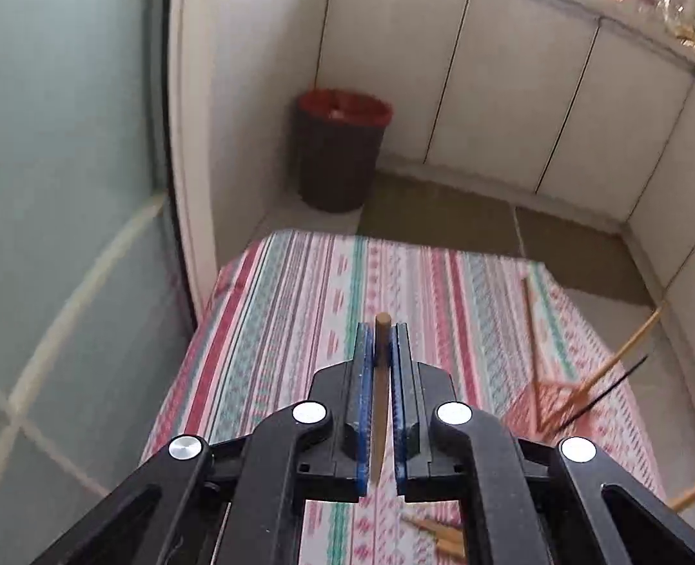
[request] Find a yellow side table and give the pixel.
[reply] I can't tell, because I don't see any yellow side table.
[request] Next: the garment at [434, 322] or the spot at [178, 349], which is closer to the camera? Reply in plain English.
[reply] I can't tell, because I don't see any garment.
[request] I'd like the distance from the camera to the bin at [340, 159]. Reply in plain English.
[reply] Measured from the camera, the bin at [340, 159] is 103.2cm away.
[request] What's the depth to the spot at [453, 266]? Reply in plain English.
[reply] Measured from the camera, the spot at [453, 266] is 63.0cm away.
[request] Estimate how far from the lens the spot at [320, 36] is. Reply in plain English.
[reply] In camera coordinates, the spot at [320, 36] has a depth of 102.6cm.
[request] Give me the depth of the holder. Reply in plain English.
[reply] The distance from the camera to the holder is 35.8cm.
